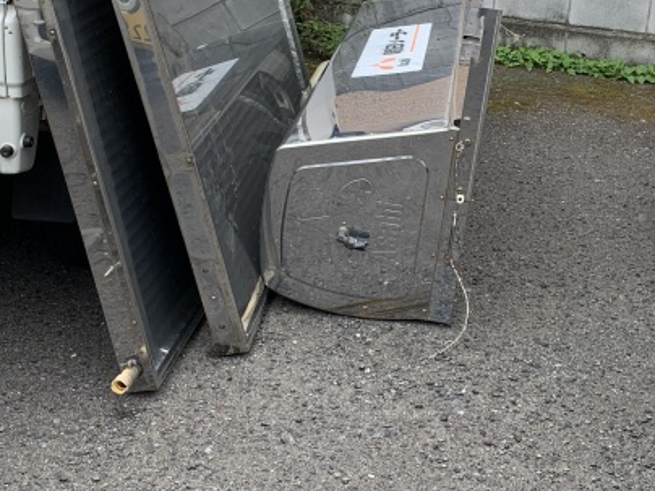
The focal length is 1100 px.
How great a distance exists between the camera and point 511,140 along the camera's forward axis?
5415 mm

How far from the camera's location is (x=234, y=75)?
3.46 meters

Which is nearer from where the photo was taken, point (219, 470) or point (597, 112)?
point (219, 470)

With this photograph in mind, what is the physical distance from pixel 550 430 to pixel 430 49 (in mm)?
1436

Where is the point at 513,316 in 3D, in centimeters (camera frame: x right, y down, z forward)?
(61, 23, 360)

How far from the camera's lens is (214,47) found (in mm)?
3315

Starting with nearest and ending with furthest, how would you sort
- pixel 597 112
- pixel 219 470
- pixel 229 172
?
pixel 219 470 → pixel 229 172 → pixel 597 112

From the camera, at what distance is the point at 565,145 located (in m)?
5.40

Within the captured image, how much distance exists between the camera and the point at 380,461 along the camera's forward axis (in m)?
2.84

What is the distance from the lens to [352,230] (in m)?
3.31

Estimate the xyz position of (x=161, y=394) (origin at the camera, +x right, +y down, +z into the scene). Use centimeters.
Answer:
(-45, 40, 308)

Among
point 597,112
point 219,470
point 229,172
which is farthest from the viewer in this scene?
point 597,112

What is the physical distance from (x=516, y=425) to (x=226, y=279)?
890 millimetres

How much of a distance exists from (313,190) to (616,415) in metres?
1.07

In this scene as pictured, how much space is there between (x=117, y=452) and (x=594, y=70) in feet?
15.1

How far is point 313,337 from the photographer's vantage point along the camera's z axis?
11.1ft

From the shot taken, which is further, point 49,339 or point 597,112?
point 597,112

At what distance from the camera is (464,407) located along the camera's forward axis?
10.1 ft

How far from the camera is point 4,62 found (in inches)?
109

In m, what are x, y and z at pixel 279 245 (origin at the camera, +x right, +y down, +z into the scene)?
(-0.15, 0.00, 3.40)

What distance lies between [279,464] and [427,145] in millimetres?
987

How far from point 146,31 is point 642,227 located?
2439mm

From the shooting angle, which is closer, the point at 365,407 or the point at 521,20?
the point at 365,407
